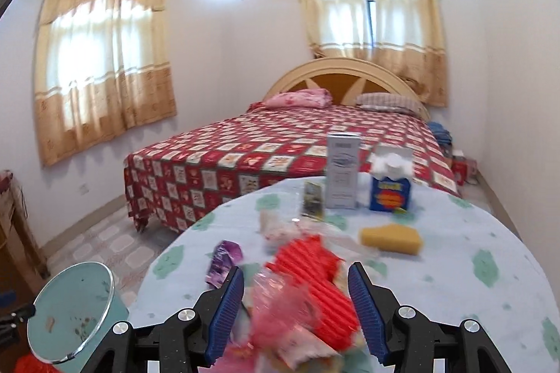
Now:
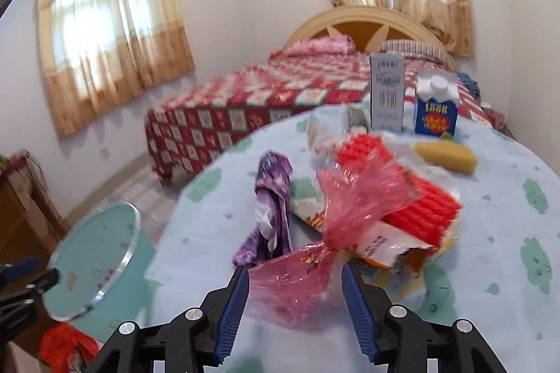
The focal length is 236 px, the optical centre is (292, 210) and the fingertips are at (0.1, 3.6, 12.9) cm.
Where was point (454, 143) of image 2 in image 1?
[403, 222]
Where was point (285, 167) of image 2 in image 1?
[235, 256]
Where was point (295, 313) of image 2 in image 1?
out of view
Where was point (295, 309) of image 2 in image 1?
out of view
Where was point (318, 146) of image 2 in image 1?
[269, 234]
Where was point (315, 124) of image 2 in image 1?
[266, 213]
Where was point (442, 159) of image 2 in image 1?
[386, 244]
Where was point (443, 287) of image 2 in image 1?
[365, 370]
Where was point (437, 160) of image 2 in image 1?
[381, 245]
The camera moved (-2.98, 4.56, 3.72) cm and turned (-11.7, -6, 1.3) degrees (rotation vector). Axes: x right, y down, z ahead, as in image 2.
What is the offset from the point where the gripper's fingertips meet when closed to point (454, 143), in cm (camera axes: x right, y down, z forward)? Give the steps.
In image 1: (403, 222)
Lens distortion: too large to triangulate
Estimated depth ≈ 24.3 cm
Right of the camera ≈ 21.0 cm
Down from the camera ≈ -8.7 cm
From the fingertips = (right, down, depth) - fingertips = (21.0, -8.7, 24.3) - (0.1, 3.6, 12.9) = (20.9, -12.3, 11.4) cm
Is that point where the fingertips would close? no
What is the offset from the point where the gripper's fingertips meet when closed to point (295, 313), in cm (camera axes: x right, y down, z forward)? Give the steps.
In image 1: out of view, so can't triangulate
Estimated depth ≈ 13.7 cm
Right of the camera ≈ 0.2 cm
Down from the camera ≈ 6.5 cm
From the fingertips = (right, down, depth) - fingertips = (0.2, 6.5, 13.7) - (0.1, 3.6, 12.9) = (0.1, 2.9, 0.8) cm
Is that point where the fingertips would close? no
